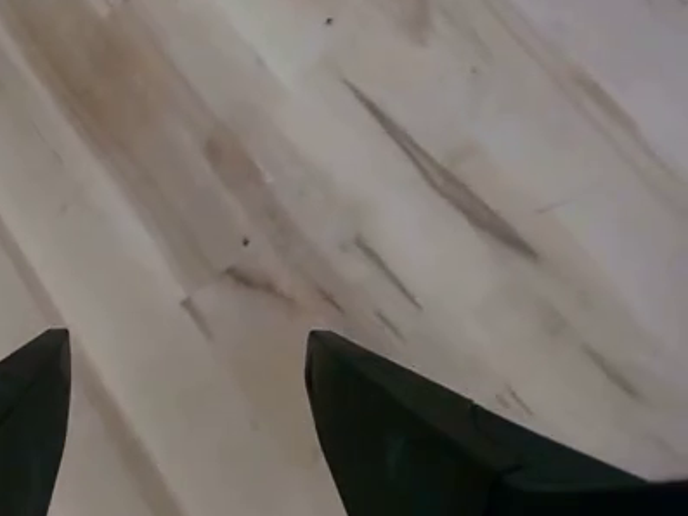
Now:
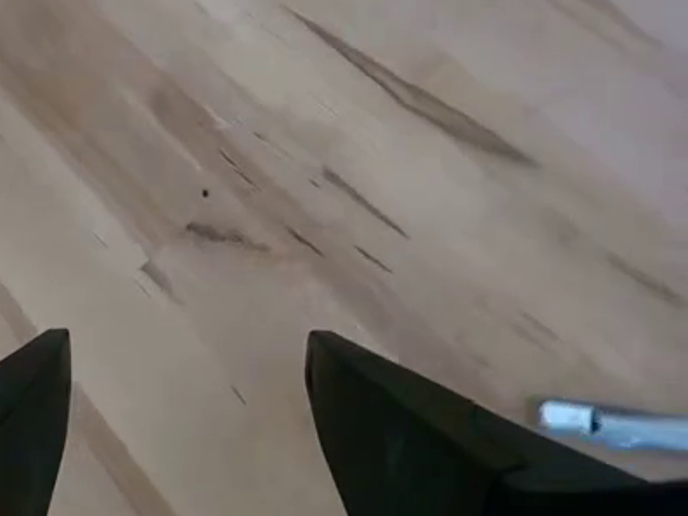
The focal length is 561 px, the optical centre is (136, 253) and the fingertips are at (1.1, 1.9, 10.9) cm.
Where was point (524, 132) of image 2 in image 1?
[535, 228]
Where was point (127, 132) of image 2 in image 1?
[180, 172]
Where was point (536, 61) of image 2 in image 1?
[557, 164]
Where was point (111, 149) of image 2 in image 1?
[163, 187]
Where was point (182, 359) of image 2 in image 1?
[211, 388]
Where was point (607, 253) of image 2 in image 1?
[589, 348]
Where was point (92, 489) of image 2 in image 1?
[116, 489]
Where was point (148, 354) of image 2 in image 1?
[180, 379]
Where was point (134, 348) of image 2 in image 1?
[168, 372]
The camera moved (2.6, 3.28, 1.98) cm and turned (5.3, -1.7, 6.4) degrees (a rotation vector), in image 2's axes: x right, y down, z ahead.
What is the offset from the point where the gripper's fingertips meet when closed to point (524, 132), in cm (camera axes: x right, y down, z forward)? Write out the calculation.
In image 1: (535, 228)
Lens distortion: small
With the camera's turn undone = (535, 228) rotated by (-5.3, 1.7, -6.4) degrees = (557, 234)
Shift in y = 234 - 132 = 102 px
Pixels from centre = 234 - 253 = -19 px
Depth = (focal length * move down - pixels from centre * move ahead) / shift = (561 * 3.28 - (-19) * 1.98) / 102 = (1840.08 - (-37.62)) / 102 = 1877.7 / 102 = 18.4 cm
Right of the camera ≈ 12.9 cm
Down from the camera ≈ -4.0 cm
From the fingertips = (right, down, depth) - fingertips = (12.9, -4.0, 18.4) - (1.1, 1.9, 10.9) = (11.8, -5.9, 7.5) cm
Between the fingers? no
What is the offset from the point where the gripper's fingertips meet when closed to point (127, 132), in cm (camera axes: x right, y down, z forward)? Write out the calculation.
In image 1: (180, 172)
Lens distortion: small
With the camera's turn undone = (180, 172) rotated by (-5.3, 1.7, -6.4) degrees = (190, 219)
Shift in y = 219 - 132 = 87 px
Pixels from centre = 219 - 253 = -34 px
Depth = (focal length * move down - pixels from centre * move ahead) / shift = (561 * 3.28 - (-34) * 1.98) / 87 = (1840.08 - (-67.32)) / 87 = 1907.4 / 87 = 21.9 cm
Right of the camera = (x - centre x) * depth / focal length = (127 - 136) * 21.9 / 561 = -0.4 cm
Down from the camera = (y - centre y) * depth / focal length = (132 - 253) * 21.9 / 561 = -4.7 cm
From the fingertips = (right, down, depth) - fingertips = (-0.4, -4.7, 21.9) - (1.1, 1.9, 10.9) = (-1.5, -6.6, 11.0) cm
Between the fingers? no
